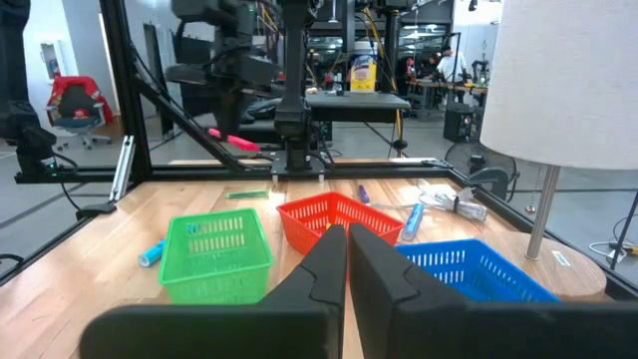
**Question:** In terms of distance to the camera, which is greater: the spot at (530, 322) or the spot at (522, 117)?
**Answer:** The spot at (522, 117)

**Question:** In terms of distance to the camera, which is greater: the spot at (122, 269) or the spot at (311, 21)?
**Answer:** The spot at (311, 21)

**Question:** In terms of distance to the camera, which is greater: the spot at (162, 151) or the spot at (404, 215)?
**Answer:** The spot at (162, 151)

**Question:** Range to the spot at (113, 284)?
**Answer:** 390 mm

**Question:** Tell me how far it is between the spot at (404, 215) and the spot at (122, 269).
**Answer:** 444 mm

